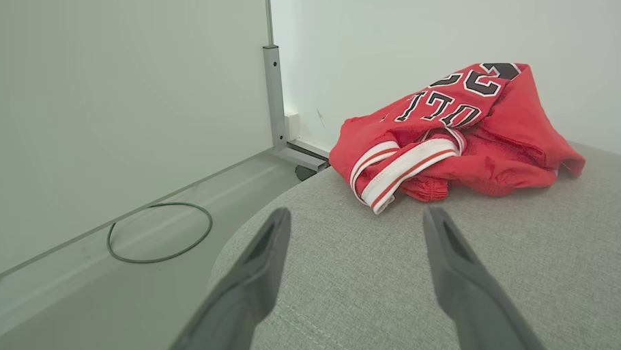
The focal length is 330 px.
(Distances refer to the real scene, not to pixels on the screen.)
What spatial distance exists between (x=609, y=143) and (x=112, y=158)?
0.993 meters

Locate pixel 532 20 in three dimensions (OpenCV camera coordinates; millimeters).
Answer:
(419, -296, 593)

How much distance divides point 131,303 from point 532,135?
741 mm

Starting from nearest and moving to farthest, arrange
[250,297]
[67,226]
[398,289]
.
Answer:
1. [250,297]
2. [398,289]
3. [67,226]

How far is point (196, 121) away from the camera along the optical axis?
0.853m

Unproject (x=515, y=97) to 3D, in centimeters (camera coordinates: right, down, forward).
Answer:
(22.2, -8.5, 33.8)

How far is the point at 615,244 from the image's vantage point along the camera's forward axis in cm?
24.4

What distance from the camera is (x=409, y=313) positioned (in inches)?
8.93

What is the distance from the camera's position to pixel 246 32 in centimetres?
88.8

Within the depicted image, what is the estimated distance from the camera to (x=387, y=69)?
2.753ft

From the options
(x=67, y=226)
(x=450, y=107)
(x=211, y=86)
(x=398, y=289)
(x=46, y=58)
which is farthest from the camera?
(x=211, y=86)

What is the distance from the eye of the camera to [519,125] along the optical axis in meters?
0.323

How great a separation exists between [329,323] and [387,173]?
0.139 m

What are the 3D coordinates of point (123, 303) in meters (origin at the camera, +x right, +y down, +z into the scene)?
(-0.369, 0.254, 0.665)

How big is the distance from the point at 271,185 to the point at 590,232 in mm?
880

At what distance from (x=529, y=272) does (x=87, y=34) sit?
2.552 ft

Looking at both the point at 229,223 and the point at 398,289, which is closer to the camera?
the point at 398,289

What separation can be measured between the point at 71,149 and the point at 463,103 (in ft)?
2.295

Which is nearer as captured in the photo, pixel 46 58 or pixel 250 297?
pixel 250 297

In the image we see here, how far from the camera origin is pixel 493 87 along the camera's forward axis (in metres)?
0.359

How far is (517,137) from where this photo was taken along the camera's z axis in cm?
31.7

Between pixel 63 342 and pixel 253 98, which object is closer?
pixel 63 342

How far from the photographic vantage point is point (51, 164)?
2.166 ft
